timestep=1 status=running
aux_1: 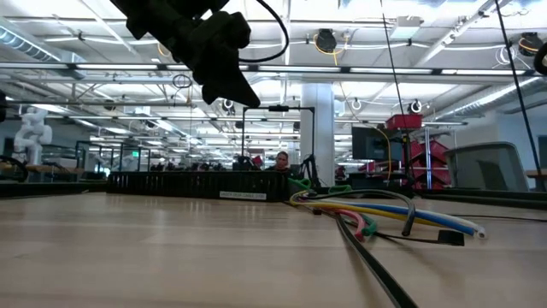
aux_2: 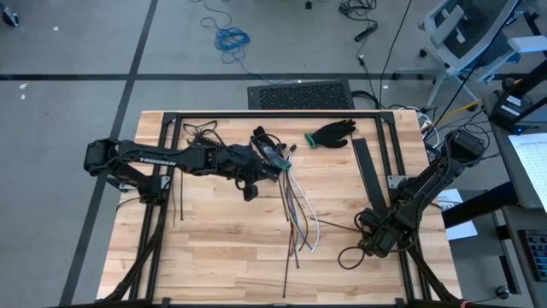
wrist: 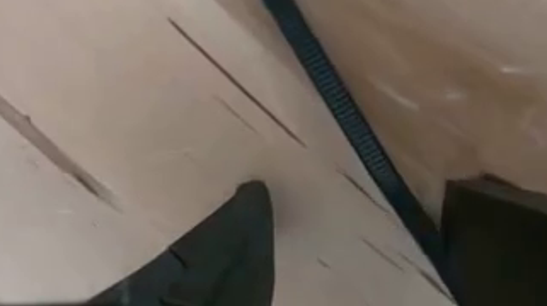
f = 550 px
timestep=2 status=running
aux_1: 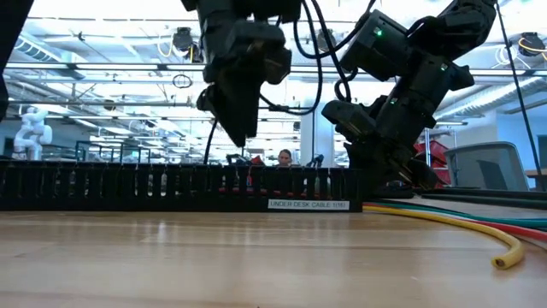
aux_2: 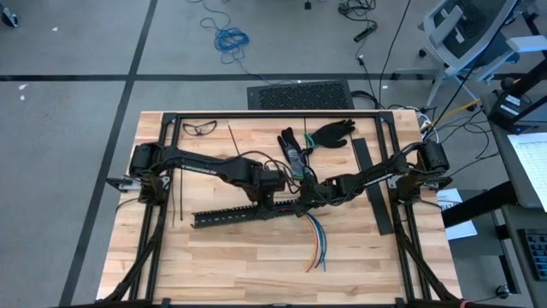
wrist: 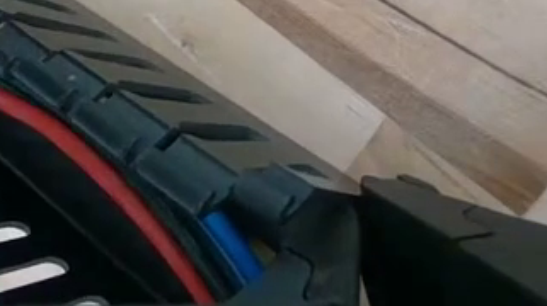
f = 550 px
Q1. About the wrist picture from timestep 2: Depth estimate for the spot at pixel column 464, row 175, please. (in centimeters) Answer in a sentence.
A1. The spot at pixel column 464, row 175 is at a depth of 7.9 centimetres.

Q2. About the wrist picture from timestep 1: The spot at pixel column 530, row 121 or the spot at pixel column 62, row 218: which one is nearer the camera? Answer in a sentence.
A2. Of the spot at pixel column 530, row 121 and the spot at pixel column 62, row 218, the shallower in depth is the spot at pixel column 530, row 121.

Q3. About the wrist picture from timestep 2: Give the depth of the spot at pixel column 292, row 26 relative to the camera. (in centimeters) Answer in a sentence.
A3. As far as I can tell, the spot at pixel column 292, row 26 is 8.6 centimetres from the camera.

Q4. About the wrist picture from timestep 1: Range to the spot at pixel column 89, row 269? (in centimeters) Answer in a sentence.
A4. The estimated depth of the spot at pixel column 89, row 269 from the camera is 11.2 centimetres.

